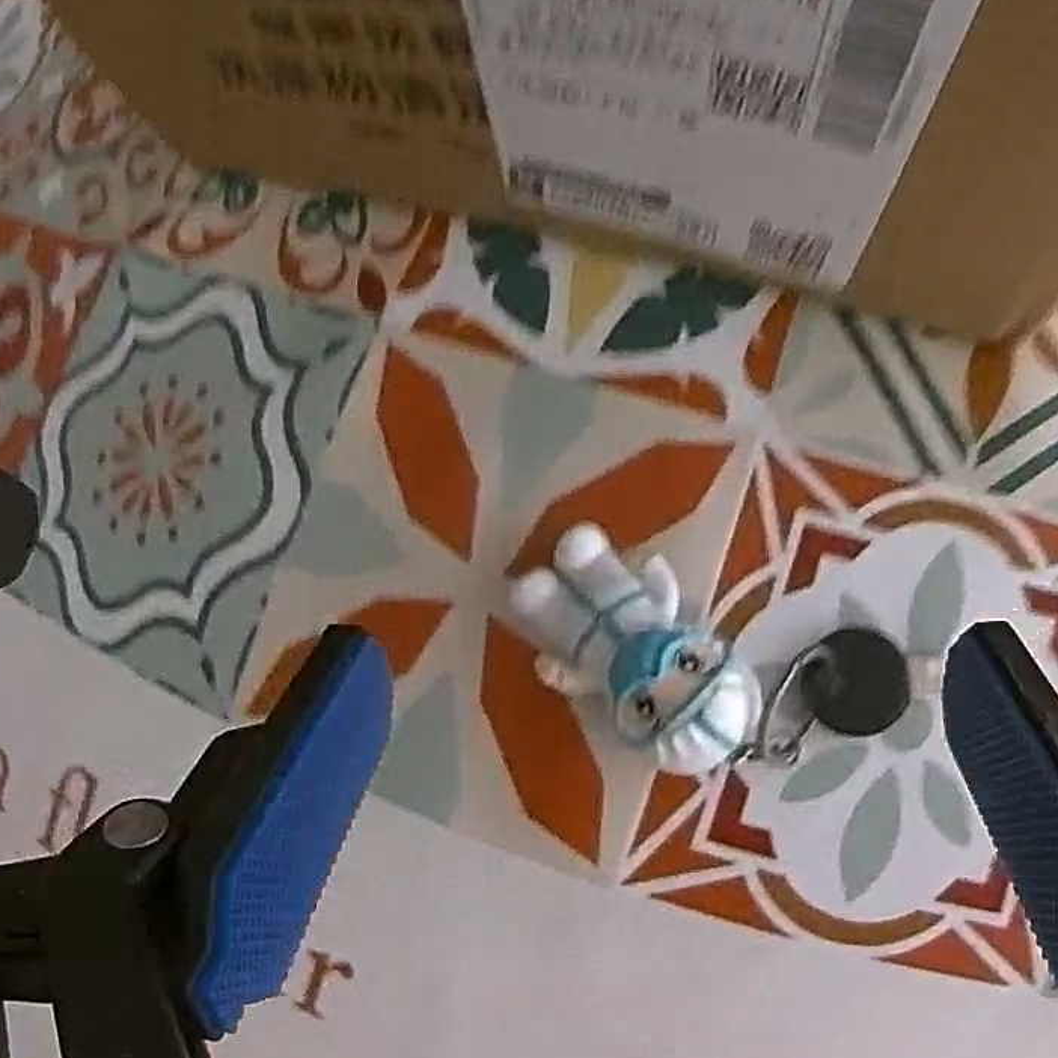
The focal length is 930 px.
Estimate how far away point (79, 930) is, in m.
0.057
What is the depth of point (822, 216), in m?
0.172
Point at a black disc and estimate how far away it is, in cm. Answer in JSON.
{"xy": [856, 686], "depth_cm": 17.3}
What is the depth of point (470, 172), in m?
0.195
